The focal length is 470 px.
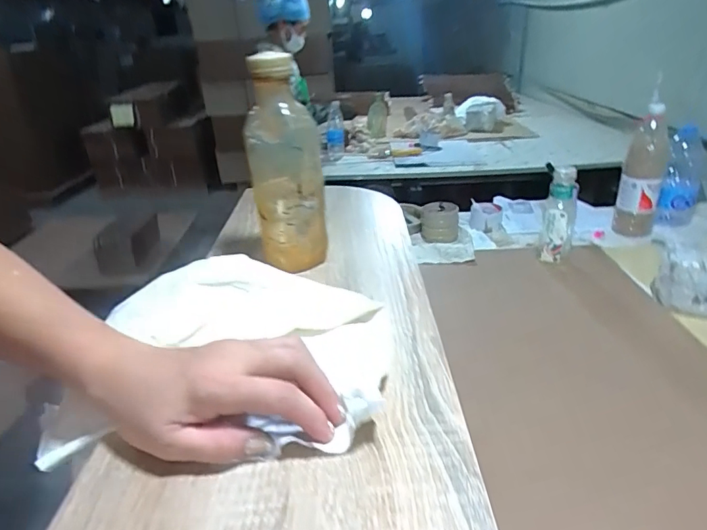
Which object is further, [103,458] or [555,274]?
[555,274]

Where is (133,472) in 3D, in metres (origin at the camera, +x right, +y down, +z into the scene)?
(-0.132, 0.125, 0.286)

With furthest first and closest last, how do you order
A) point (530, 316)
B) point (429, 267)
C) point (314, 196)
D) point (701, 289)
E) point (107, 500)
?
point (429, 267) → point (530, 316) → point (701, 289) → point (314, 196) → point (107, 500)

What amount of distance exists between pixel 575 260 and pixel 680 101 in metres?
1.118

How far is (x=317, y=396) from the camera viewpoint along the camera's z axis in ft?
0.980

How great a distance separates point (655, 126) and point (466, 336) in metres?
0.683

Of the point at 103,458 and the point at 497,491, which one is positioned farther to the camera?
the point at 497,491

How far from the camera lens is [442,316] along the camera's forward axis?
40.50 inches

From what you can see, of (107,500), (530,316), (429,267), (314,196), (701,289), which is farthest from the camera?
(429,267)

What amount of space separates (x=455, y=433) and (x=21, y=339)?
28.8 cm

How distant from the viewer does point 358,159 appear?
196.7 cm

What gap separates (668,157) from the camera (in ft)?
3.851

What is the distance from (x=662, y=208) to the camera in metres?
1.221

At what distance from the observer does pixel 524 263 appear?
107.2cm

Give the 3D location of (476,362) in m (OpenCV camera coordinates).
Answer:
(0.231, 0.184, 0.893)

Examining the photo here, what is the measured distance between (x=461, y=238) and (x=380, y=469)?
3.175 ft

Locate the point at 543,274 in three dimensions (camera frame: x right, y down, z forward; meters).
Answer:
(0.416, 0.020, 1.038)

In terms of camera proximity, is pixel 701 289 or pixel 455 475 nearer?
pixel 455 475

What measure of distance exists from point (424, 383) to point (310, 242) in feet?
0.704

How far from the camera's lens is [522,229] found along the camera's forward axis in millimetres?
1292

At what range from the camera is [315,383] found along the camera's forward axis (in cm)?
29.8

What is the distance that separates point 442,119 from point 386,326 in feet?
6.879

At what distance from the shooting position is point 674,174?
118.8 centimetres
